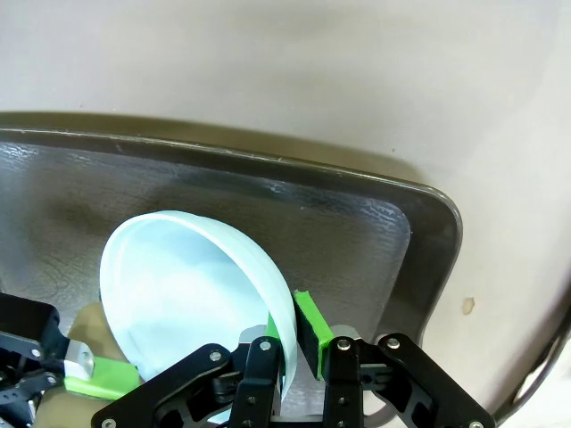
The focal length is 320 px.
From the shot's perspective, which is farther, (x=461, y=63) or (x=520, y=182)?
(x=520, y=182)

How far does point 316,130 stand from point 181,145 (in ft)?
0.218

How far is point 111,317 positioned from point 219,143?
0.111m

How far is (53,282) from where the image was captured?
22.0 cm

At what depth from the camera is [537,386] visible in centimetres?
17.4

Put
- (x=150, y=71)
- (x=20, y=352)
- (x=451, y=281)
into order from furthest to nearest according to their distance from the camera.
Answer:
(x=451, y=281)
(x=150, y=71)
(x=20, y=352)

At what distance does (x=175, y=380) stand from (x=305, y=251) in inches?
4.39

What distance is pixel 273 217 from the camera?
17.7 cm

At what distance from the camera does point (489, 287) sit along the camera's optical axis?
0.185m

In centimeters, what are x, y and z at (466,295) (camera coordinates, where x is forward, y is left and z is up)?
(18.9, -11.9, -5.0)

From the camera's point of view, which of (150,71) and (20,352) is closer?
(20,352)

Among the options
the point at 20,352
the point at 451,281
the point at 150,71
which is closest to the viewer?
the point at 20,352

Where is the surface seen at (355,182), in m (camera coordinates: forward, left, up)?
(0.147, -0.032, 0.018)

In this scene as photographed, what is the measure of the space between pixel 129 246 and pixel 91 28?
13.2cm

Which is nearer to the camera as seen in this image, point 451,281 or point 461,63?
point 461,63

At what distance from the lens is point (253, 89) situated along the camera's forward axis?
0.153m

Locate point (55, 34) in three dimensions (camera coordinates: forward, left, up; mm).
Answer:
(144, 148, 119)

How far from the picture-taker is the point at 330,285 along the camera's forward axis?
0.625ft

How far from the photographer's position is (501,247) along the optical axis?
17.3 cm

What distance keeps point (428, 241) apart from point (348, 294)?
0.059 metres

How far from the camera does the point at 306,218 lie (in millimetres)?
175

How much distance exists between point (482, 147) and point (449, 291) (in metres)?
0.093

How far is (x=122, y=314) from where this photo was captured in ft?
0.509
